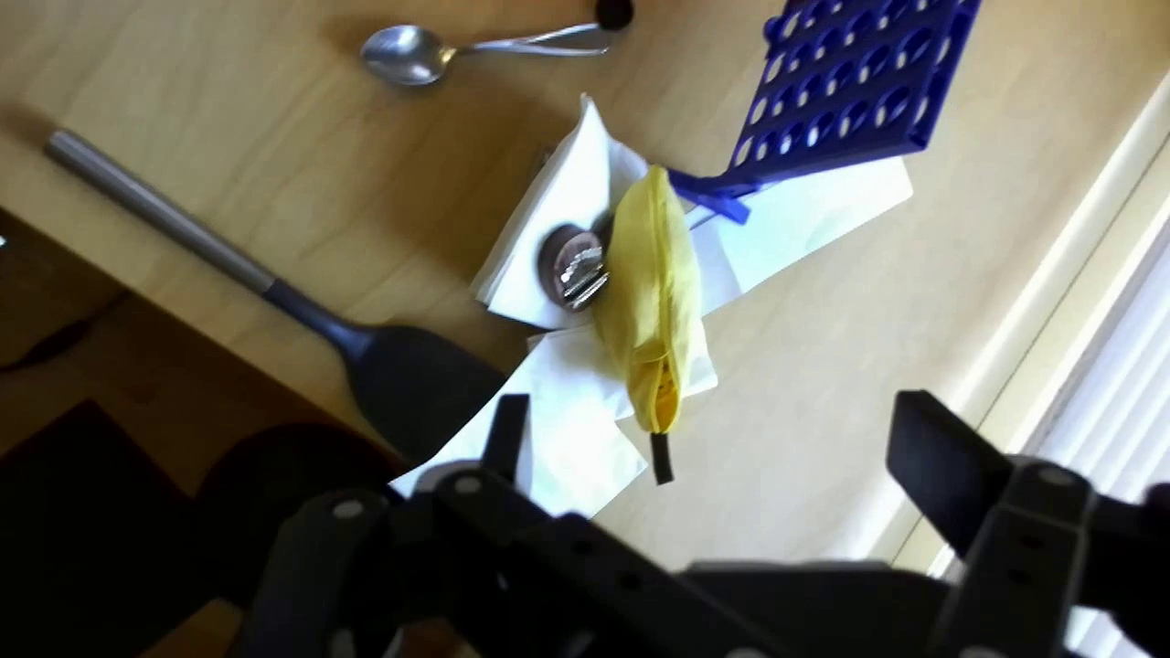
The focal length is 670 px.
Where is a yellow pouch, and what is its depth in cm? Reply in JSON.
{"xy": [652, 274], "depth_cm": 51.6}
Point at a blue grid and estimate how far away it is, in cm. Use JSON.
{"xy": [845, 100], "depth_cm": 41.8}
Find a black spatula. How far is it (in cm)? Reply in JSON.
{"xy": [416, 383], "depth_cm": 50.2}
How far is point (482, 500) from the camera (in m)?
0.11
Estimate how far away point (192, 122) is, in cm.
46.6
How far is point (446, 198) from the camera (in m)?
0.52
